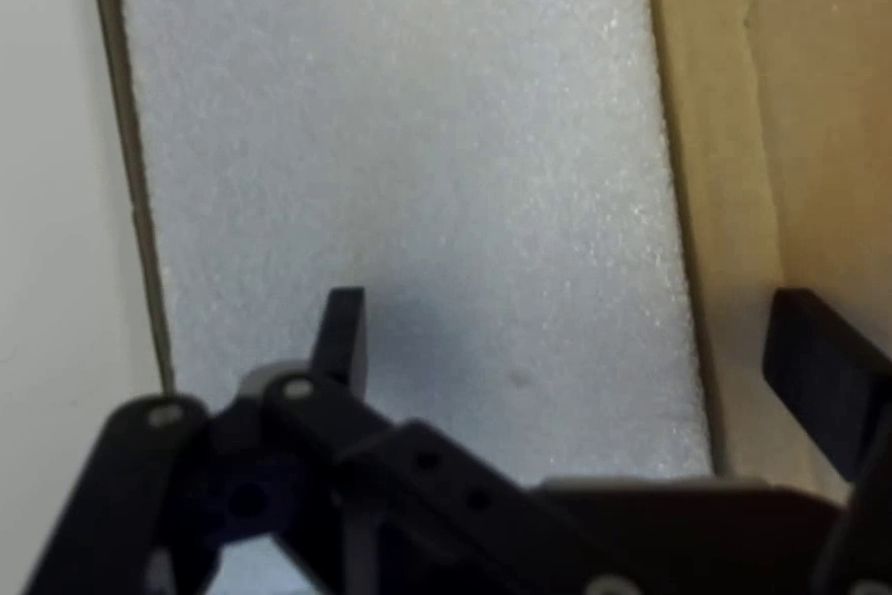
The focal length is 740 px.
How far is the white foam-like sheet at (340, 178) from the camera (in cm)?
17.0
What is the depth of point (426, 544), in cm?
8.2
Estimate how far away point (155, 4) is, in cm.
17.2
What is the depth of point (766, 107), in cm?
16.1
